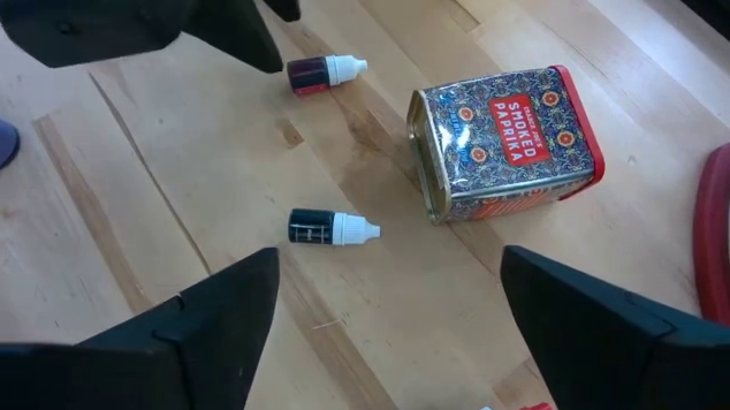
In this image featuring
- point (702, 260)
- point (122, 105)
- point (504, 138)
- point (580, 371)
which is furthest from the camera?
point (122, 105)

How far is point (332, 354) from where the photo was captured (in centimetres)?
19.5

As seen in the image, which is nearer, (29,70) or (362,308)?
(362,308)

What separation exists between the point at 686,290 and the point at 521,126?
0.135 metres

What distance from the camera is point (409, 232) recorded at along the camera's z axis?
0.214 m

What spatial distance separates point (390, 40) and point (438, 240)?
137mm

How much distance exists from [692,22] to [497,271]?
22.7 cm

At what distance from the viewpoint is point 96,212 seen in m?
0.215

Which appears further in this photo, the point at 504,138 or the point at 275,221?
the point at 275,221

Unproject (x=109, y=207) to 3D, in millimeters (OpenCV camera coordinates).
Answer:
(-149, 2, 216)

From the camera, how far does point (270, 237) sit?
21.2cm

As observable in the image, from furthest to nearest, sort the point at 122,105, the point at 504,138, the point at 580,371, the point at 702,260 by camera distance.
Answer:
the point at 122,105, the point at 702,260, the point at 504,138, the point at 580,371

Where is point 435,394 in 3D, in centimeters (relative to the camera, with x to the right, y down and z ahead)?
(3.6, 9.7, 19.0)

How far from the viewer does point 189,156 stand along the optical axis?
0.226 meters

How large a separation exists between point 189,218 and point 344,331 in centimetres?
11.0

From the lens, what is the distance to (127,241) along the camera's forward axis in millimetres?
211

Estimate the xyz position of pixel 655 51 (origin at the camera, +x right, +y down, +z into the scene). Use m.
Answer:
(0.195, -0.103, 0.250)

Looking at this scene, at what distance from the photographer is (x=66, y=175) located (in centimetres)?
22.1

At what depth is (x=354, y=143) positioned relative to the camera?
0.751 ft

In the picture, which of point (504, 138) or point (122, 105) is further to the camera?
point (122, 105)

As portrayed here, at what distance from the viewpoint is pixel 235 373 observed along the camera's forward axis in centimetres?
7.7

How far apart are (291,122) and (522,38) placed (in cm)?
16.4

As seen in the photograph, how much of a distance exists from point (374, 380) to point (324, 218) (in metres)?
0.088
